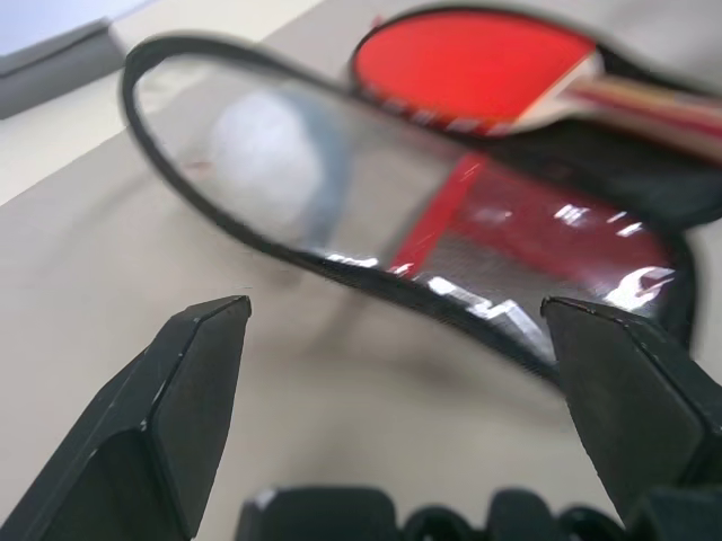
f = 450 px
How far does the surface at (633, 486) lie from the point of view of this shot? (Unit: cm) Use a full sentence.
The distance between the lens and the surface at (633, 486) is 7.1 centimeters.
What depth does the camera see the surface at (573, 65) at? (Unit: cm) Use a full sentence.
The photo places the surface at (573, 65) at a depth of 30.5 centimeters.
Tell me the distance from the viewpoint to the surface at (425, 202). (Unit: cm) Use a full sentence.
The surface at (425, 202) sits 24.5 centimeters from the camera.
Answer this for the image: the surface at (404, 197) closer to the camera than the surface at (153, 379)?
no
how much behind the surface at (676, 392) is the surface at (353, 63)
(Unit: cm) Use a full sentence.
The depth of the surface at (353, 63) exceeds that of the surface at (676, 392) by 27.1 centimeters.
Length of the straight line joining the surface at (153, 379) and the surface at (353, 63)? (Unit: cm) Use a full sentence.
Measured point to point, the surface at (153, 379) and the surface at (353, 63) are 32.1 centimeters apart.
